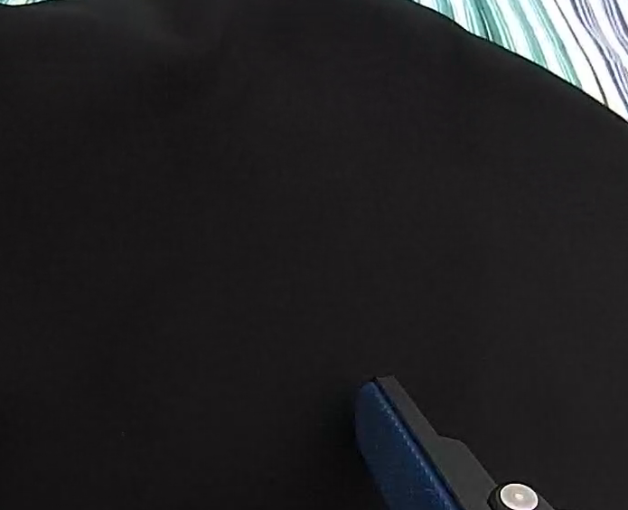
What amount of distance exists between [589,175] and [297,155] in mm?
114

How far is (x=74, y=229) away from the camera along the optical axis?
0.13 meters

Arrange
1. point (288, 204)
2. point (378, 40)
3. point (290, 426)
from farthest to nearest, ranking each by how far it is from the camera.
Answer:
point (378, 40) > point (288, 204) > point (290, 426)

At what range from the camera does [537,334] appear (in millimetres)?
152

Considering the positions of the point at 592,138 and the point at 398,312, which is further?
the point at 592,138

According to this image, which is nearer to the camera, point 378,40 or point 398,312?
point 398,312

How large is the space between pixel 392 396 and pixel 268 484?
0.112ft

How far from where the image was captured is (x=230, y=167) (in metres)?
0.15

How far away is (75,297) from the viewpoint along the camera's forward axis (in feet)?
0.41

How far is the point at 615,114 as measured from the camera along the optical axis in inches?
7.93

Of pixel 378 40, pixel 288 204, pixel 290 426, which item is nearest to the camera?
pixel 290 426

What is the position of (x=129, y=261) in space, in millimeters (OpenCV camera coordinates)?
(-46, 2, 135)

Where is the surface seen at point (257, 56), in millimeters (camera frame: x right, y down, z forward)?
(-16, -65, 175)

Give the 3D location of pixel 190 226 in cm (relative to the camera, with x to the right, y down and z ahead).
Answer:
(-3.2, -0.7, 14.3)

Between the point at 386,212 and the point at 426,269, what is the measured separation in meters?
0.02

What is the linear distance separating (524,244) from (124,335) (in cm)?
12.1

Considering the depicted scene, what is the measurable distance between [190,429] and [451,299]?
0.08 metres

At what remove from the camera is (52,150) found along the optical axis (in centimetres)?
14.2

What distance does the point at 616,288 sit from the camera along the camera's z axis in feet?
0.55

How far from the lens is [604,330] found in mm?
159

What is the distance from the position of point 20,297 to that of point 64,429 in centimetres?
3.6

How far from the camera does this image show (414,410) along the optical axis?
4.23 inches

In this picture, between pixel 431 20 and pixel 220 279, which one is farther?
pixel 431 20
